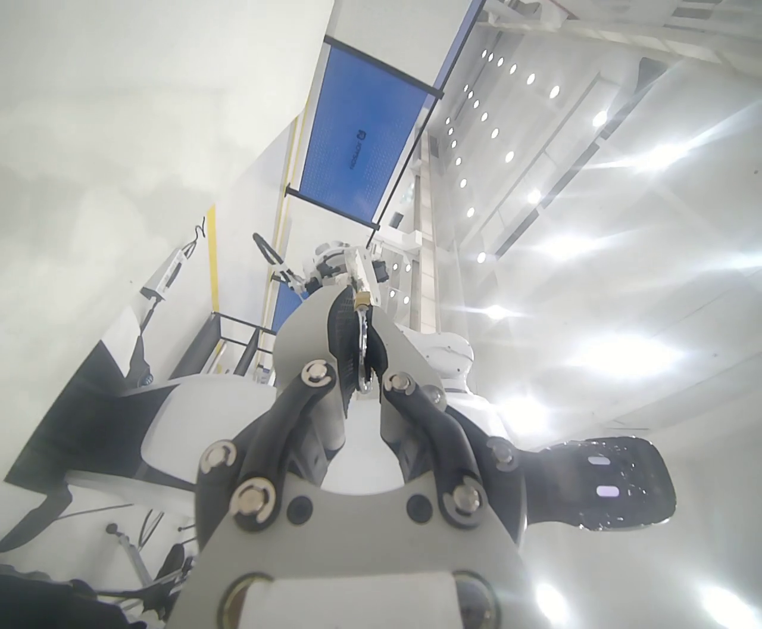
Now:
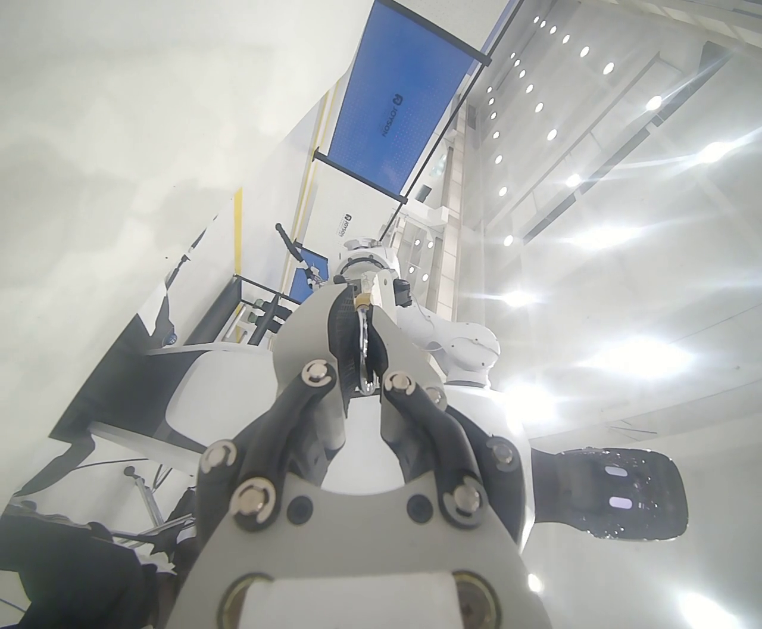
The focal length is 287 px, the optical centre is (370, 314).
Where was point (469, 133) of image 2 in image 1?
[434, 162]
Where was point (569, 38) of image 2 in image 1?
[516, 68]
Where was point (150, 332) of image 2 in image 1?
[124, 373]
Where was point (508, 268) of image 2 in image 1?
[484, 283]
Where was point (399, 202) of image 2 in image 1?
[372, 229]
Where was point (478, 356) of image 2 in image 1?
[453, 363]
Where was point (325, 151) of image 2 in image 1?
[296, 186]
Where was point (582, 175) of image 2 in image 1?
[542, 190]
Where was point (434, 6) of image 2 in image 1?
[388, 49]
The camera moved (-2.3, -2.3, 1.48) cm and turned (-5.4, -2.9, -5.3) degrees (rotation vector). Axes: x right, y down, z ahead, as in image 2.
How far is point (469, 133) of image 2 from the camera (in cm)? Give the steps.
Same point in image 1: (434, 162)
Lens distortion: small
With the camera's turn undone = (434, 162) rotated by (5.4, 2.9, 5.3) degrees = (470, 131)
Shift in y = 131 - 133 = -2 px, too small to triangulate
Depth by eye ≈ 696.4 cm
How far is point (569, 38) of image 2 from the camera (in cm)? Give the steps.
Same point in image 1: (516, 68)
Lens distortion: too large to triangulate
Depth by eye ≈ 507.4 cm
